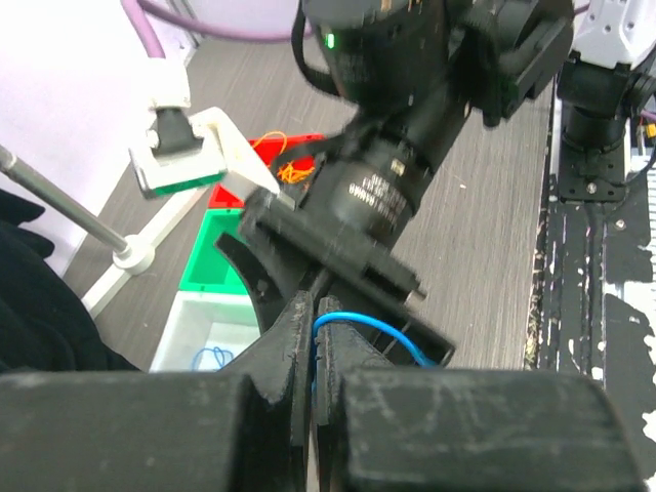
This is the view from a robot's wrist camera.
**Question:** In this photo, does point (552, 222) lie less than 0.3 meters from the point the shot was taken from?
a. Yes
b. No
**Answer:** b.

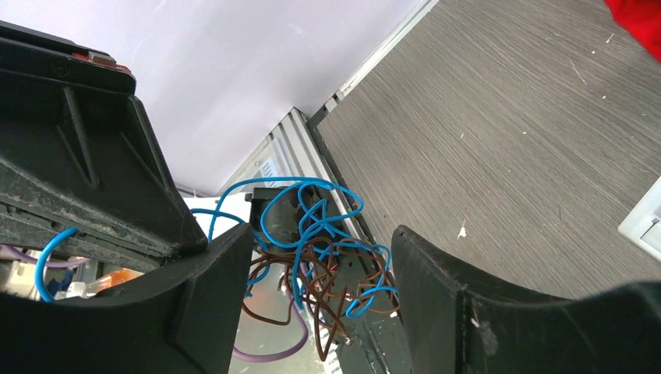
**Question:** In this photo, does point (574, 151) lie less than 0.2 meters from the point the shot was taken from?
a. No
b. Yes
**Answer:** a.

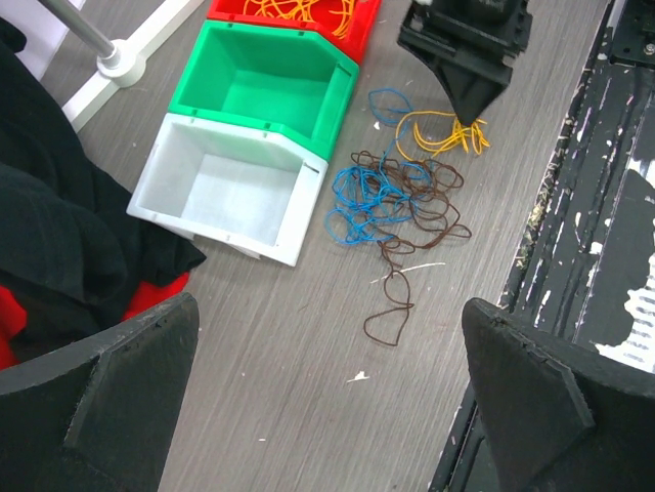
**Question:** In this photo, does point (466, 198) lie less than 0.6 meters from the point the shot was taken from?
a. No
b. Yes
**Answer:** b.

